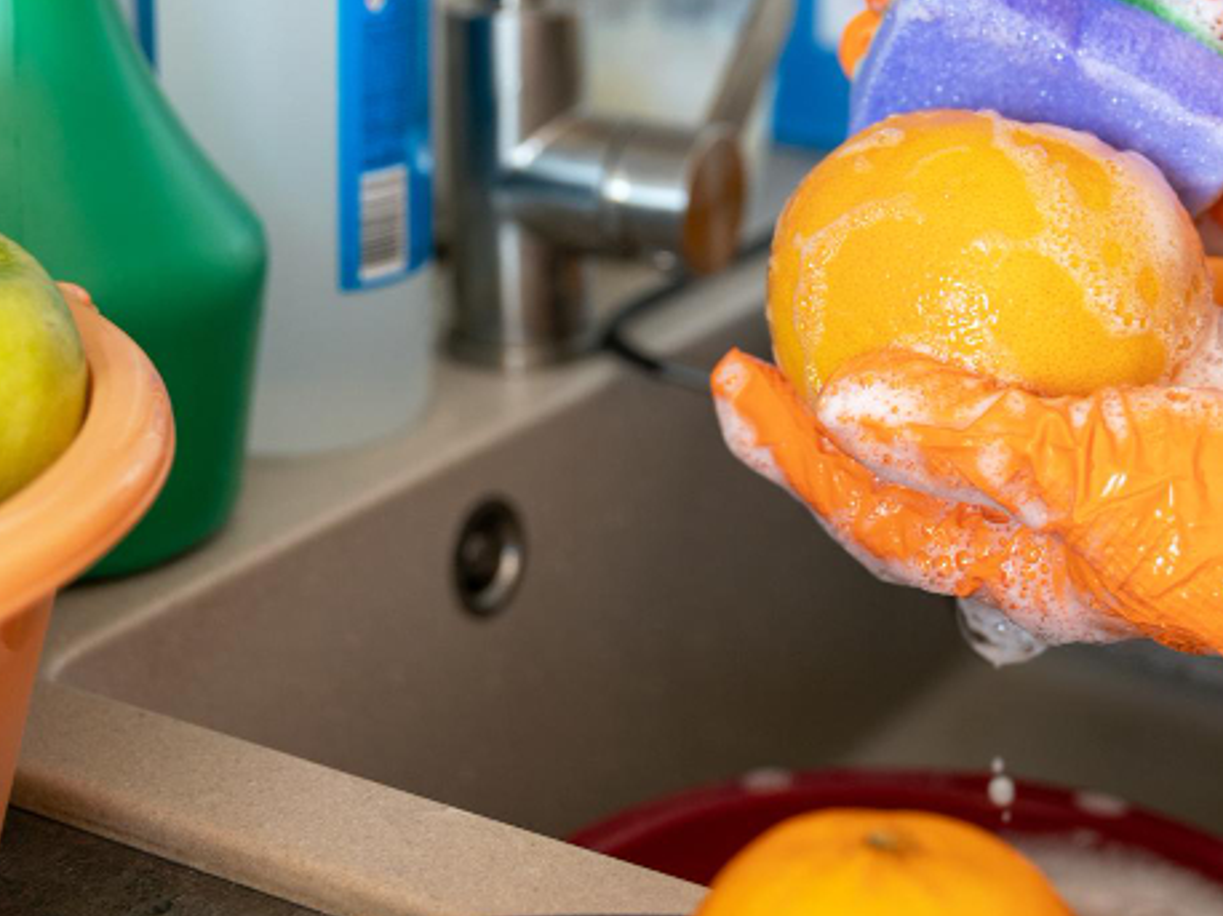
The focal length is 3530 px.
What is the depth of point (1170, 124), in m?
0.834
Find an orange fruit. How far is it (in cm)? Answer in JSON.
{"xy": [984, 257], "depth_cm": 75.6}
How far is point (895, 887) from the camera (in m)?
0.571
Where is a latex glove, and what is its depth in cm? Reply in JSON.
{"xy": [1194, 508], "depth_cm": 74.0}
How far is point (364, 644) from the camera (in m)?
0.930
